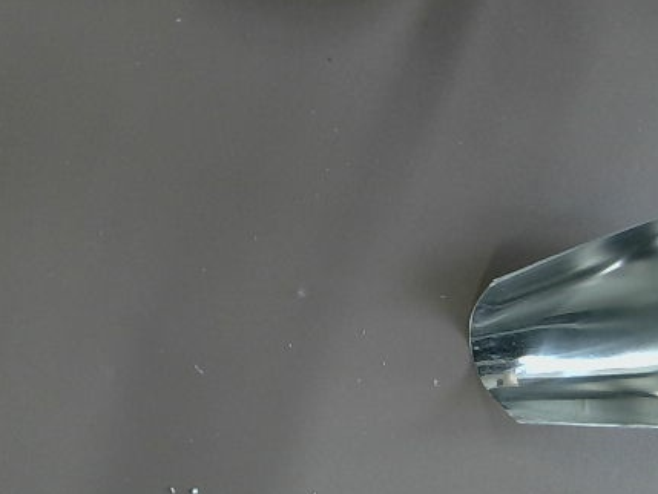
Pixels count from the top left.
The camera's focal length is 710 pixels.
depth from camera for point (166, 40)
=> Approx. 36.6 centimetres.
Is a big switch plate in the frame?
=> Nope.
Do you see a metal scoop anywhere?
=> Yep.
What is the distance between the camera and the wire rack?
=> Can't see any wire rack.
